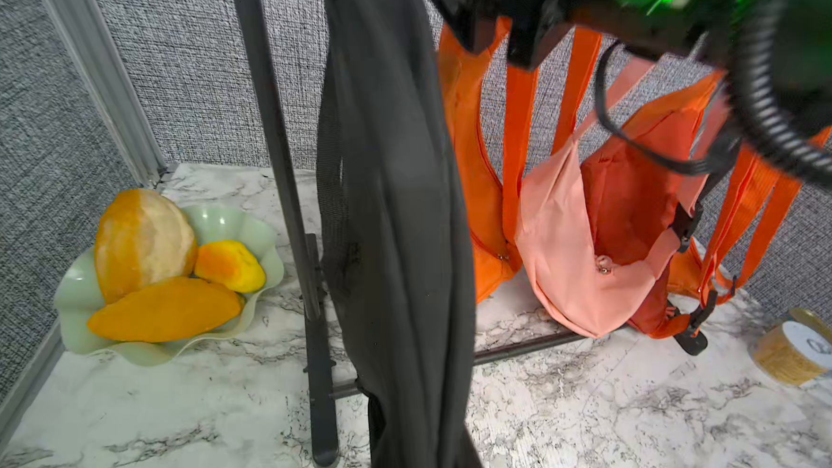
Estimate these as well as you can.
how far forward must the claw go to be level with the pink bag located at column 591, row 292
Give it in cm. 29.1
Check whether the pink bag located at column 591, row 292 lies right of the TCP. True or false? True
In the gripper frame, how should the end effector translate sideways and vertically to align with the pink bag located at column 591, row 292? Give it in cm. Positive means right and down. [23.0, 15.9]
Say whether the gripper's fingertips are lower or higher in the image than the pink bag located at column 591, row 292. Lower
